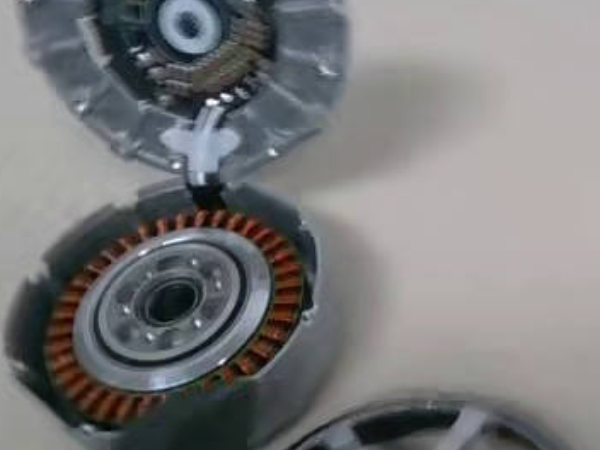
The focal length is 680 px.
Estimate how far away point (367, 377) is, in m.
0.200
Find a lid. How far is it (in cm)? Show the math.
Position in the image: (184, 29)
Endpoints: (28, 47), (345, 47)
Size in the image = 345 - 28 = 317 px
Real size: about 9.5 cm
Depth = focal length * real size / size in the image = 680 * 9.5 / 317 = 20.4 cm
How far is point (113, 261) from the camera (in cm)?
21.4
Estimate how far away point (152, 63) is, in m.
0.207
